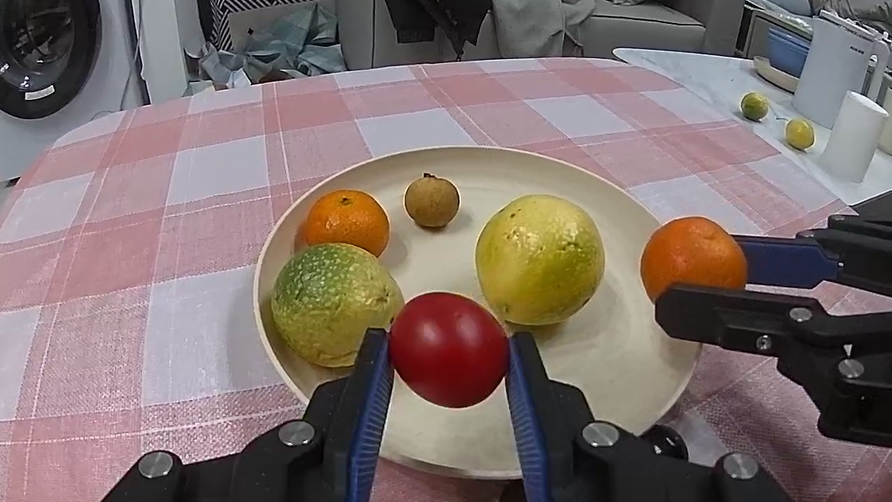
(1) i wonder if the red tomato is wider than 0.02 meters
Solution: Yes.
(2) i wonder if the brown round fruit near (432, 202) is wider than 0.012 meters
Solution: Yes.
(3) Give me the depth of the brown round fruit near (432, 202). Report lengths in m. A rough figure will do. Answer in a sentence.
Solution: It's about 0.24 meters away.
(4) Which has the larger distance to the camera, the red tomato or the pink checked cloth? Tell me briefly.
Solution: Farther: the pink checked cloth
